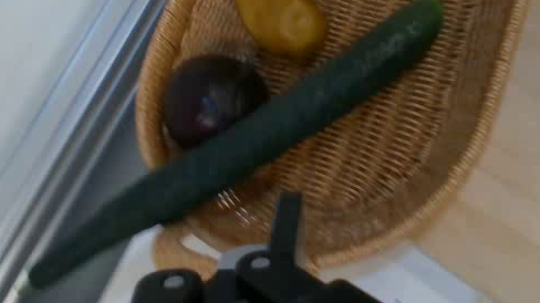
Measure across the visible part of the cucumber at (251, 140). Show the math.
Physical span ≈ 35.5 cm
Endpoints: (30, 286), (442, 15)
Span in the image = √((442 - 30)² + (286 - 15)²) = 493 px
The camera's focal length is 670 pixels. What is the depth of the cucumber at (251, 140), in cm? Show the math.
Depth = focal length × physical span / span in the image = 670 × 35.5 / 493 = 48.2 cm
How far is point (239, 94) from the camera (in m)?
0.474
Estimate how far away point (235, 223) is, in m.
0.479
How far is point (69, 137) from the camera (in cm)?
61.1
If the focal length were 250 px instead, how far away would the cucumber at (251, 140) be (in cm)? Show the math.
Depth = focal length × physical span / span in the image = 250 × 35.5 / 493 = 18.0 cm
